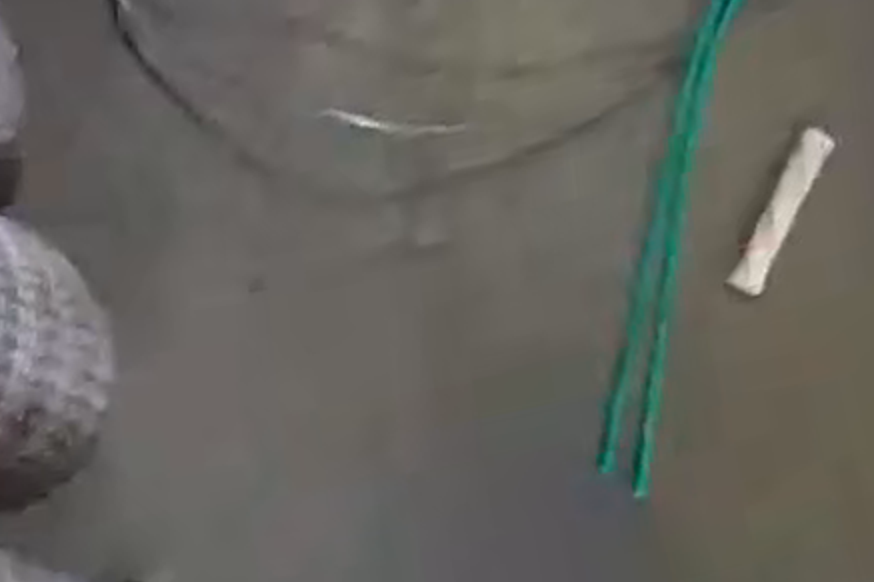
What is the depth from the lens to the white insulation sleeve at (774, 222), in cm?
22.2
